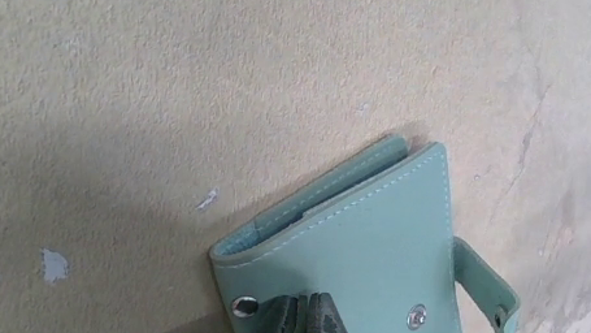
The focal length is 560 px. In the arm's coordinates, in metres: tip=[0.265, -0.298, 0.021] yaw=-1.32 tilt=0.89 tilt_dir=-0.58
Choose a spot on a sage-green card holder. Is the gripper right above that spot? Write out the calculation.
Sage-green card holder: at (356, 242)
Spot straight below the gripper: (276, 291)
Error right in the image ≈ 0.021 m
Error up in the image ≈ 0.013 m
Image right, in the arm's axes = (cos(yaw), sin(yaw)) = (cos(-1.32), sin(-1.32)) = (0.248, -0.969)
Image up, in the arm's axes = (-sin(yaw), cos(yaw)) = (0.969, 0.248)
Move = error right · image right + error up · image up = 0.021 · (0.248, -0.969) + 0.013 · (0.969, 0.248) = (0.018, -0.017) m
New position = tip + move = (0.265, -0.298) + (0.018, -0.017) = (0.283, -0.315) m
Distance to move = √(0.018² + (-0.017)²) = 0.025 m
Lined up (within 0.02 m)? 0.025 ≥ 0.02, so no
